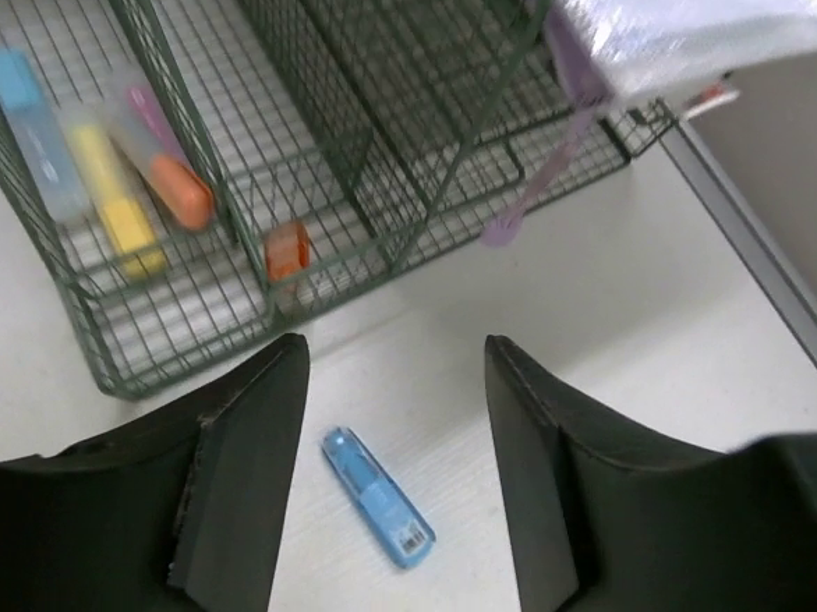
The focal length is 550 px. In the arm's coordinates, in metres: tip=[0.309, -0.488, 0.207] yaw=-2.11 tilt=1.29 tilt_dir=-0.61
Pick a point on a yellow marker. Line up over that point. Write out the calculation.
Yellow marker: pixel (101, 169)
Spot straight below the gripper: (335, 431)
Offset right in the image ≈ -0.148 m
Offset up in the image ≈ 0.144 m
Image right, in the arm's axes = (cos(yaw), sin(yaw)) = (cos(-2.11), sin(-2.11)) = (-0.513, -0.858)
Image up, in the arm's axes = (-sin(yaw), cos(yaw)) = (0.858, -0.513)
Move = offset right × image right + offset up × image up = -0.148 × (-0.513, -0.858) + 0.144 × (0.858, -0.513) = (0.199, 0.053) m
Goal = tip + move = (0.309, -0.488) + (0.199, 0.053) = (0.508, -0.435) m
Length of the move = √(0.199² + 0.053²) = 0.206 m
Lined up to begin with (within 0.02 m)? 0.206 ≥ 0.02, so no
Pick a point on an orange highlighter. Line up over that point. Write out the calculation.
Orange highlighter: pixel (187, 197)
Spot straight below the gripper: (335, 431)
Offset right in the image ≈ -0.086 m
Offset up in the image ≈ 0.105 m
Image right, in the arm's axes = (cos(yaw), sin(yaw)) = (cos(-2.11), sin(-2.11)) = (-0.513, -0.858)
Image up, in the arm's axes = (-sin(yaw), cos(yaw)) = (0.858, -0.513)
Move = offset right × image right + offset up × image up = -0.086 × (-0.513, -0.858) + 0.105 × (0.858, -0.513) = (0.134, 0.020) m
Goal = tip + move = (0.309, -0.488) + (0.134, 0.020) = (0.443, -0.468) m
Length of the move = √(0.134² + 0.020²) = 0.135 m
Lined up to begin with (within 0.02 m)? 0.135 ≥ 0.02, so no
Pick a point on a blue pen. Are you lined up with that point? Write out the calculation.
Blue pen: pixel (32, 123)
Spot straight below the gripper: (335, 431)
Offset right in the image ≈ -0.190 m
Offset up in the image ≈ 0.170 m
Image right, in the arm's axes = (cos(yaw), sin(yaw)) = (cos(-2.11), sin(-2.11)) = (-0.513, -0.858)
Image up, in the arm's axes = (-sin(yaw), cos(yaw)) = (0.858, -0.513)
Move = offset right × image right + offset up × image up = -0.190 × (-0.513, -0.858) + 0.170 × (0.858, -0.513) = (0.243, 0.076) m
Goal = tip + move = (0.309, -0.488) + (0.243, 0.076) = (0.552, -0.412) m
Length of the move = √(0.243² + 0.076²) = 0.255 m
Lined up (within 0.02 m)? 0.255 ≥ 0.02, so no
